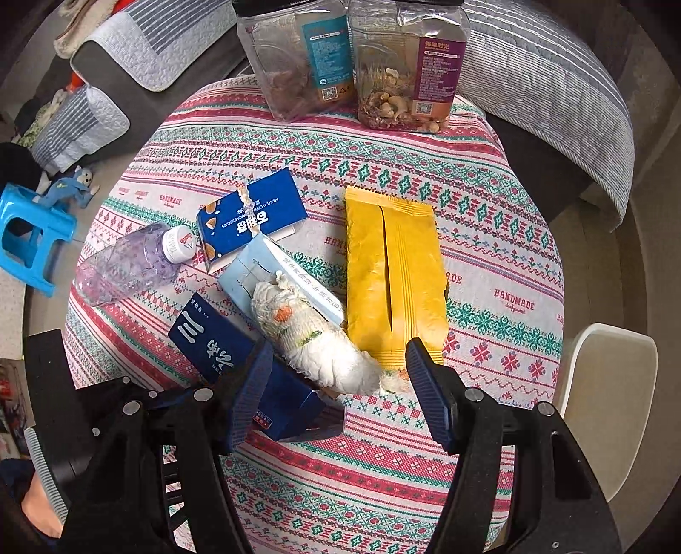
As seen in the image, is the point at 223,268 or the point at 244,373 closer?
the point at 244,373

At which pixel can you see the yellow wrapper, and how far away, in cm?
(393, 277), 15.9 cm

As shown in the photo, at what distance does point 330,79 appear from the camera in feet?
0.665

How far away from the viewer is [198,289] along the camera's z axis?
21.3 centimetres

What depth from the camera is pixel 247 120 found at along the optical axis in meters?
0.256

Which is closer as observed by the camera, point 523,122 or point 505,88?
point 505,88

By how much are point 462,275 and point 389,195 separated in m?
0.090

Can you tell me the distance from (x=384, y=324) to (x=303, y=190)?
0.141m

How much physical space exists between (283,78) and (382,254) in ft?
0.652

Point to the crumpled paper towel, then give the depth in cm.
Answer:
(310, 336), 12.4 cm

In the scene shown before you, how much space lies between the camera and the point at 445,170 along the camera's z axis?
0.675 ft

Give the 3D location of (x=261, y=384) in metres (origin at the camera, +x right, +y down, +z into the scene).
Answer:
(-0.032, 0.043, 0.098)

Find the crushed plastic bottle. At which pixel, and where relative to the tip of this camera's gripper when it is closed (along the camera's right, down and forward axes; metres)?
(128, 266), offset (-0.218, -0.048, 0.074)

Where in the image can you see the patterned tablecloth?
[489, 238]

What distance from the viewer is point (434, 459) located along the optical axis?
0.155m

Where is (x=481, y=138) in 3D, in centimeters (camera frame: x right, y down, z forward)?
(13.9, -13.8, 20.5)

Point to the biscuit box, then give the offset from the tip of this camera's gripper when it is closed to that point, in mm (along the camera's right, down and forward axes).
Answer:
[251,222], offset (-73, -82, 72)

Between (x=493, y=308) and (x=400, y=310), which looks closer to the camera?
(x=400, y=310)

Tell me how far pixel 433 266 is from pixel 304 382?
11.0 centimetres

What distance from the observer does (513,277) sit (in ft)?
0.596

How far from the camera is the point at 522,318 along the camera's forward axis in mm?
172

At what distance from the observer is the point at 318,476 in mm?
161
